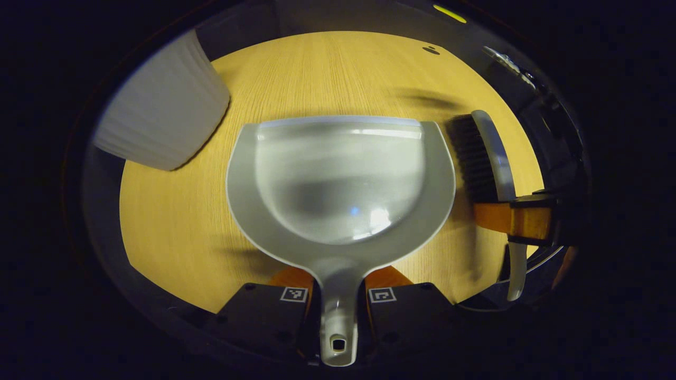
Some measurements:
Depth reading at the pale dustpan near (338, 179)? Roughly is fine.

153 mm

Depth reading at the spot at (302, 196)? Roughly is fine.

152 mm

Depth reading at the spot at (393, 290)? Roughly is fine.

74 mm

